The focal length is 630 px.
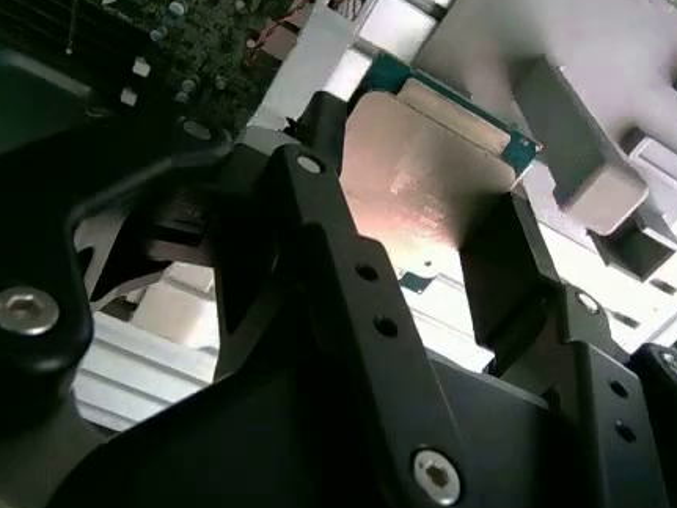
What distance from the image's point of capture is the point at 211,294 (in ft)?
0.87

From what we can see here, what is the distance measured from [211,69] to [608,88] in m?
0.24

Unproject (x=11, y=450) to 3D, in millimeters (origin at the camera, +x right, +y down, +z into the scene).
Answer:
(-32, 19, 63)

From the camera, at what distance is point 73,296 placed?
7.0 centimetres

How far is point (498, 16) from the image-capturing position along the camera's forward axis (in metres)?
0.35

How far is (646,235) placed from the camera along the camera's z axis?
41.3cm

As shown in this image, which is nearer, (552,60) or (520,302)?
(520,302)

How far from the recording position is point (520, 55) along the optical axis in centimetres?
35.8

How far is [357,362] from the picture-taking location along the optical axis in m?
0.07

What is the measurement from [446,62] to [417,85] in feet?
0.82

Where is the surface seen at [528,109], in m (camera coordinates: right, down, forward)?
(0.109, -0.083, 0.347)

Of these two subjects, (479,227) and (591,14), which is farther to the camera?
(591,14)

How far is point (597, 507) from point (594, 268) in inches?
16.41

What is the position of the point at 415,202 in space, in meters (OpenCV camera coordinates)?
(0.018, -0.012, 0.148)

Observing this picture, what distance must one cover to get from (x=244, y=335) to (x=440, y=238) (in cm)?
7.0

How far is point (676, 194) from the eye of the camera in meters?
0.41

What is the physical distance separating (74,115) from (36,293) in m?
0.31

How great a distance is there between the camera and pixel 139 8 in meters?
0.34

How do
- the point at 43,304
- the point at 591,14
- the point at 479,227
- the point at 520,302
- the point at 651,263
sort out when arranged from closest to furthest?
the point at 43,304, the point at 520,302, the point at 479,227, the point at 591,14, the point at 651,263

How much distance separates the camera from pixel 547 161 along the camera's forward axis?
0.969 ft

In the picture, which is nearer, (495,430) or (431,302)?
(495,430)

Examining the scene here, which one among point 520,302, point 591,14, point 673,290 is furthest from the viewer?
point 673,290

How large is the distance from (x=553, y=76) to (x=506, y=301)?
249 millimetres
